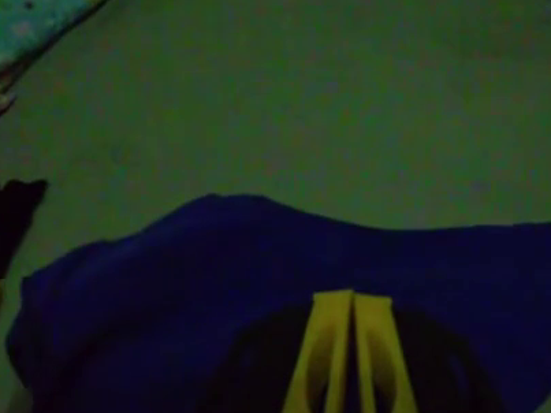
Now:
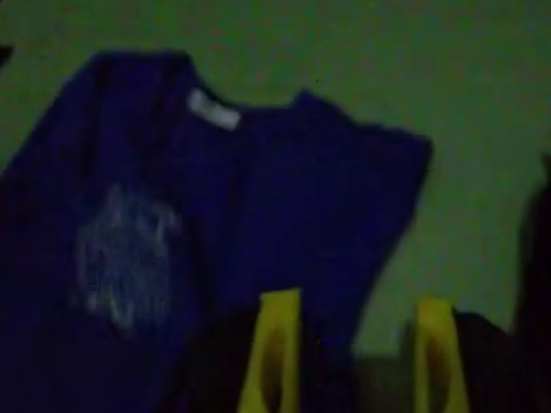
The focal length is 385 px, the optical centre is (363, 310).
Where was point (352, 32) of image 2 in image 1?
[529, 116]
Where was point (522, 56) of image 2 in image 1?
out of view
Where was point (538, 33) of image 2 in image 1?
out of view
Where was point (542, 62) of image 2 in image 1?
out of view
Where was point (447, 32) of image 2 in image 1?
out of view
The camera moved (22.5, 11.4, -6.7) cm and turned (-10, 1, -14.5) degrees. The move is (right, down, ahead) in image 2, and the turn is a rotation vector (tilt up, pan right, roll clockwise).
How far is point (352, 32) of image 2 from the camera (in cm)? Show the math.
In image 1: (529, 116)
Lens distortion: too large to triangulate
Depth by eye ~ 37.4 cm
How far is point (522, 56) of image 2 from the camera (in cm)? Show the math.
In image 1: out of view, so can't triangulate
Depth by eye ~ 39.4 cm
